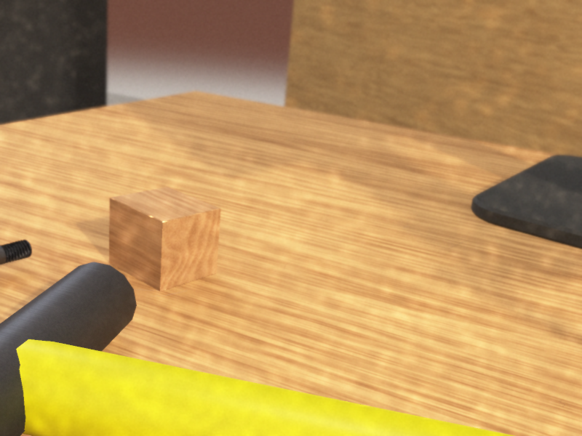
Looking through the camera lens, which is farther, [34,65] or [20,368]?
[34,65]

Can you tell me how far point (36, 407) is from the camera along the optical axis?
17.2cm

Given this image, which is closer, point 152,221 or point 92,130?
point 152,221

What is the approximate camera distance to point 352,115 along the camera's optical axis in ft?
15.640

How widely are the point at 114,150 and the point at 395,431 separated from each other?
365mm

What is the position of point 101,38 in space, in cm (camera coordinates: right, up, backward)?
(-49.0, 46.6, -175.5)

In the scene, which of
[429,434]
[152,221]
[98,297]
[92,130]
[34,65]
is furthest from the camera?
[34,65]

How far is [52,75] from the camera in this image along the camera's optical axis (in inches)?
31.72

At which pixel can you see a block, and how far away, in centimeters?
[164, 237], 26.9 centimeters

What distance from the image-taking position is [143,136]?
0.530m

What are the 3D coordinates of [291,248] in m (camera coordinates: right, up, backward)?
(0.000, -0.015, -0.336)

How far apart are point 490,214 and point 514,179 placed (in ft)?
0.279

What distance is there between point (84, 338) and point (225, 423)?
6.0cm

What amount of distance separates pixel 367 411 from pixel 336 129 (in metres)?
0.480

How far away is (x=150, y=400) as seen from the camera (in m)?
0.168

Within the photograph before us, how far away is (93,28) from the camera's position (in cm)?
170.8

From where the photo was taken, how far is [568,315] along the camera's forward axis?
0.292 metres

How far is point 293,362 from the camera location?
234 millimetres
